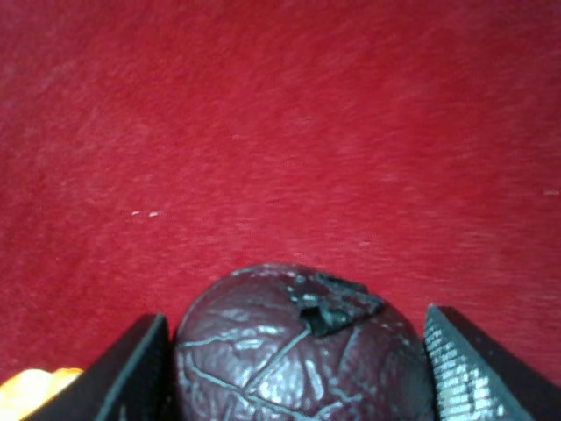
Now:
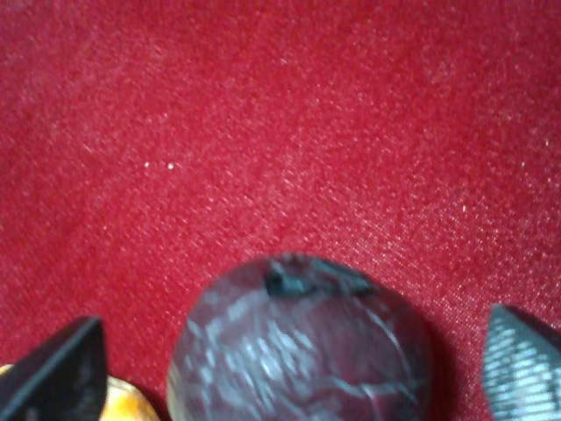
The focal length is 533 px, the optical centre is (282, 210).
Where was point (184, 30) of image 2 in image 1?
[163, 112]
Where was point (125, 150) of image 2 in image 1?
[118, 202]
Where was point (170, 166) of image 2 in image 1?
[153, 213]
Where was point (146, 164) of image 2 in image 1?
[135, 212]
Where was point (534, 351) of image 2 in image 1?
moved
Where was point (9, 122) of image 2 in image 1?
[27, 181]
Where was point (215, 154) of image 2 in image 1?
[186, 205]
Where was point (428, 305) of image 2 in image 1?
hidden
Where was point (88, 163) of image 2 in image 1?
[89, 212]
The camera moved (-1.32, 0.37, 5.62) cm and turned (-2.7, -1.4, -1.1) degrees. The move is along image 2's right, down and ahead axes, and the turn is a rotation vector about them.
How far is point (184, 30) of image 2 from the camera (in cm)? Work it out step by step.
Match in image 1: (163, 112)
Lens distortion: small
With the camera's turn undone = (163, 112) rotated by (2.7, 1.4, 1.1) degrees = (178, 84)
Parallax in y = 84 − 30 = 54 px
Pixels from centre = 84 − 210 = -126 px
Depth = (focal length × move down − pixels from centre × move ahead) ÷ parallax = (533 × 0.37 − (-126) × 5.62) ÷ 54 = (197.21 − (-708.12)) ÷ 54 = 905.33 ÷ 54 = 16.8 cm
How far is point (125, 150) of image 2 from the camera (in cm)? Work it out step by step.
Match in image 1: (118, 202)
Lens distortion: small
With the camera's turn undone = (118, 202) rotated by (2.7, 1.4, 1.1) degrees = (132, 174)
Parallax in y = 174 − 150 = 24 px
Pixels from centre = 174 − 210 = -36 px
Depth = (focal length × move down − pixels from centre × move ahead) ÷ parallax = (533 × 0.37 − (-36) × 5.62) ÷ 24 = (197.21 − (-202.32)) ÷ 24 = 399.53 ÷ 24 = 16.6 cm
